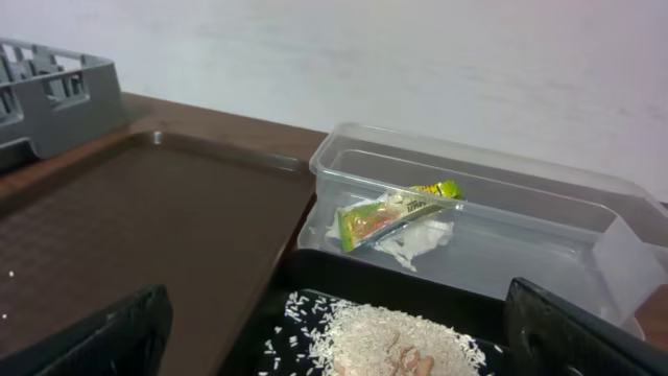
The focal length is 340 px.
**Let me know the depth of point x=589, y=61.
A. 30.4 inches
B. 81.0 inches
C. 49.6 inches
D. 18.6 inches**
D

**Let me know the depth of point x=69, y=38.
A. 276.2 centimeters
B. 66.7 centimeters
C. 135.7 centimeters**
B

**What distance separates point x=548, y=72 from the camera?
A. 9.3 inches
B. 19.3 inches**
B

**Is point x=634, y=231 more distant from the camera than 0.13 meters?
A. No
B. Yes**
B

